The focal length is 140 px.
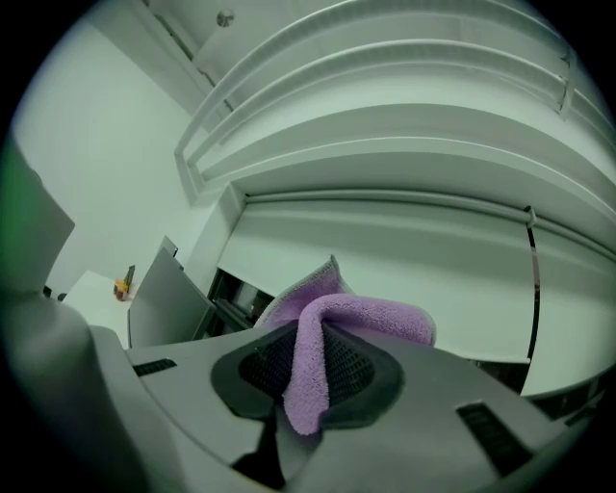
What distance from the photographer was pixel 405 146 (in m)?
0.425

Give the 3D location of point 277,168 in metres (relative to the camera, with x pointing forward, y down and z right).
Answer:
(0.750, -0.444, -0.184)

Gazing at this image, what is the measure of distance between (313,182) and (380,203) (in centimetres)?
37.4

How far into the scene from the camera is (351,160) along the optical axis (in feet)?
1.807

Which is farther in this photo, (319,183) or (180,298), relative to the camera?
(319,183)

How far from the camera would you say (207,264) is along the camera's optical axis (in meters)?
0.966

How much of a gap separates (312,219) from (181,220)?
1.585 m

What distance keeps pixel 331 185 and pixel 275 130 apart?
1.722ft

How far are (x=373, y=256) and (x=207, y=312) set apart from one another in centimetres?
55.4

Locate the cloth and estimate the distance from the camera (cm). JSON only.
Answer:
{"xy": [310, 358], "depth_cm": 9.0}

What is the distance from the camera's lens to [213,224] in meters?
0.978

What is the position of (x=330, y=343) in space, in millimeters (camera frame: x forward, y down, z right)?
(94, 69, 15)

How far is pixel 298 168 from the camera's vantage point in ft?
2.290

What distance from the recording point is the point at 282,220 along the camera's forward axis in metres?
0.868

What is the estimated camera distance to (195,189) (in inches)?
55.85

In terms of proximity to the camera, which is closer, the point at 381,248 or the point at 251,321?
the point at 381,248

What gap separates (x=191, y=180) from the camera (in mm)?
1357
